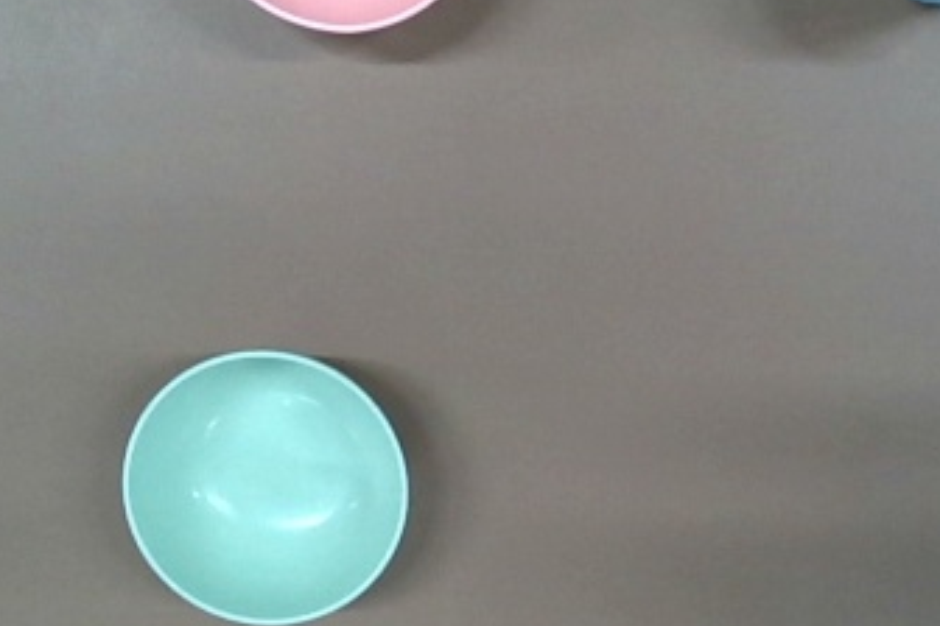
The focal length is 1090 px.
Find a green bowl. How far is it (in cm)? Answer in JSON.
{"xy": [264, 468], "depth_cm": 56.1}
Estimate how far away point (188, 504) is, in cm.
54.8
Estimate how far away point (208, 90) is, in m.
0.54
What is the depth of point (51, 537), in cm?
57.4
